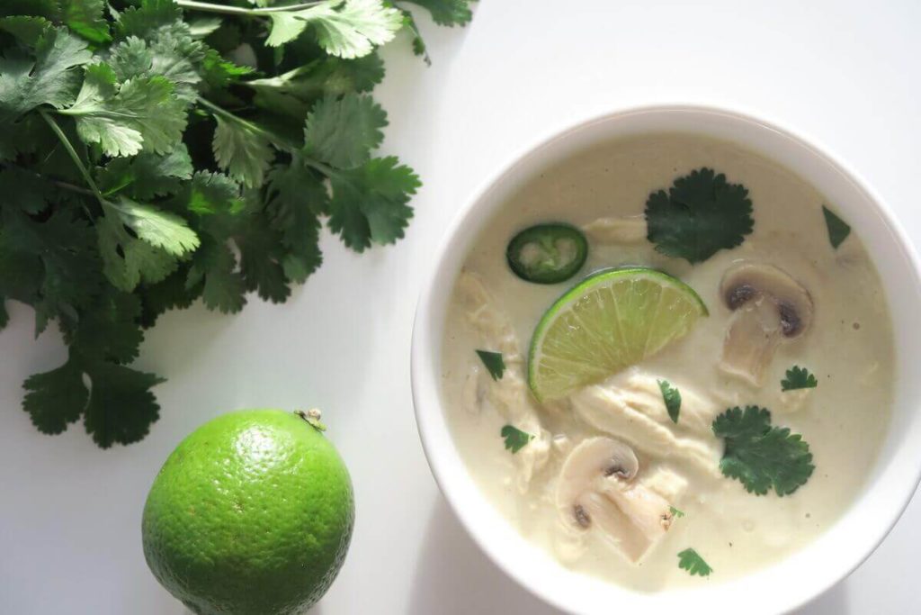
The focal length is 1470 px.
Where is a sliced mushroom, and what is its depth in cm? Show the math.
Location: (611, 497)
Endpoints: (570, 453), (654, 543)
Span in the image = sqrt((654 - 570)**2 + (543 - 453)**2) = 123 px
Physical span ~ 3.3 cm
Distance from the camera = focal length * physical span / span in the image = 1470 * 3.3 / 123 = 39.4 cm
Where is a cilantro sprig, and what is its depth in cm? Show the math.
Location: (698, 216)
Endpoints: (647, 230), (751, 203)
Span in the image = sqrt((751 - 647)**2 + (230 - 203)**2) = 107 px
Physical span ~ 2.9 cm
Distance from the camera = focal length * physical span / span in the image = 1470 * 2.9 / 107 = 39.8 cm
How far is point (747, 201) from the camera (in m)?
0.39
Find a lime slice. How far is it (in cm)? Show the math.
Location: (609, 329)
Endpoints: (528, 371), (688, 285)
Span in the image = sqrt((688 - 528)**2 + (371 - 285)**2) = 182 px
Physical span ~ 4.8 cm
Distance from the camera = focal length * physical span / span in the image = 1470 * 4.8 / 182 = 38.8 cm
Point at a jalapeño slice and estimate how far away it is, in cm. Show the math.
Location: (547, 253)
Endpoints: (507, 258), (587, 246)
Span in the image = sqrt((587 - 507)**2 + (258 - 246)**2) = 81 px
Physical span ~ 2.2 cm
Distance from the camera = focal length * physical span / span in the image = 1470 * 2.2 / 81 = 39.9 cm
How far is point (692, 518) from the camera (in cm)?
39.3
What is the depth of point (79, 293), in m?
0.41
